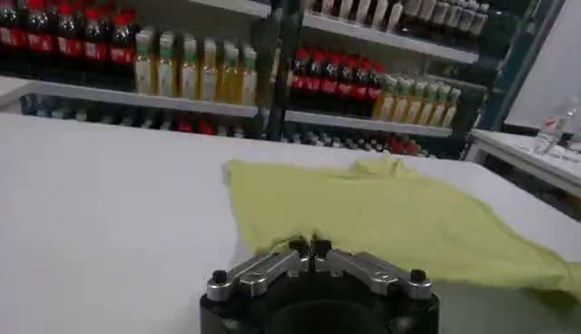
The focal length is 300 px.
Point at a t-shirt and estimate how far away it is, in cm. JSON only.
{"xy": [399, 222], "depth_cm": 50.5}
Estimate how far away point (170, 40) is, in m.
1.011
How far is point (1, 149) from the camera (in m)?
0.451
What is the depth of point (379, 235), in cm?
45.6
